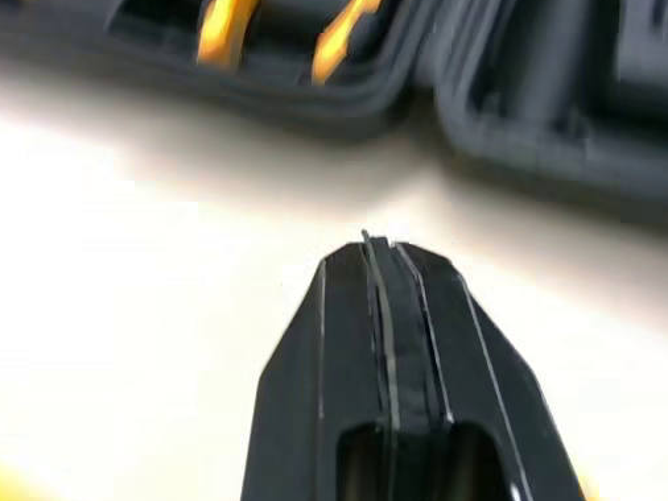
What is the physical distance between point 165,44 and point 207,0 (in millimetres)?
20

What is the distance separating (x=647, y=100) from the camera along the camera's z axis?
0.13 m

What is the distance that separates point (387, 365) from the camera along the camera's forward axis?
0.06 meters

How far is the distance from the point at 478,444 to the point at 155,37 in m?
0.16

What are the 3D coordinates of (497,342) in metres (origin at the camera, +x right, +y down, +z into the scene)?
(0.021, 0.012, 0.064)

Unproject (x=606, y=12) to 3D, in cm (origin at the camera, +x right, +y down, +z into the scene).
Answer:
(7.7, -6.8, 14.3)

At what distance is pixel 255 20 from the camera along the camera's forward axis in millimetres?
167

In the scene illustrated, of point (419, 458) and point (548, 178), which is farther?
point (548, 178)

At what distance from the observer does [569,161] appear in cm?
12.3

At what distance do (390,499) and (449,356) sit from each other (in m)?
0.02

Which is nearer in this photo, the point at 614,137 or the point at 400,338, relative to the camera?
the point at 400,338

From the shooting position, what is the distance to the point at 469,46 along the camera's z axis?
0.14 meters

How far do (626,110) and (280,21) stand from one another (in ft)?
0.34

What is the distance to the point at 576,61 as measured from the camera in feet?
0.45

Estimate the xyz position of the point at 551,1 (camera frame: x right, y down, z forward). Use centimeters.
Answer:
(6.2, -7.1, 14.5)

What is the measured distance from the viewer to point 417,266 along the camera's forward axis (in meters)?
0.08

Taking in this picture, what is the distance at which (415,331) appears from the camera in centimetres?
6.4

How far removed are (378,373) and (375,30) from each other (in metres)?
0.12

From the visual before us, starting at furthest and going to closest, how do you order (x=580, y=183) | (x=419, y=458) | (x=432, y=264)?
(x=580, y=183) → (x=432, y=264) → (x=419, y=458)

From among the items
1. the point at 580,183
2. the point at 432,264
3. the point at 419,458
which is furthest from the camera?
the point at 580,183

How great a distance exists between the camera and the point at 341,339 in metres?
0.06

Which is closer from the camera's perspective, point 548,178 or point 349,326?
point 349,326
